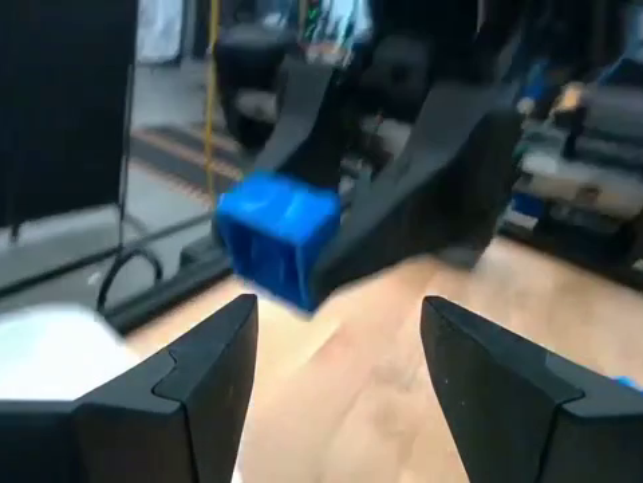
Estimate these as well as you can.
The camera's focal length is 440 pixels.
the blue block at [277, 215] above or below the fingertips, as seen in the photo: above
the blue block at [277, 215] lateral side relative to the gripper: left
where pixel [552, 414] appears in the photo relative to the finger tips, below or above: below
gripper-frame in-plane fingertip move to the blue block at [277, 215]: 1.7 cm left, then 2.2 cm up
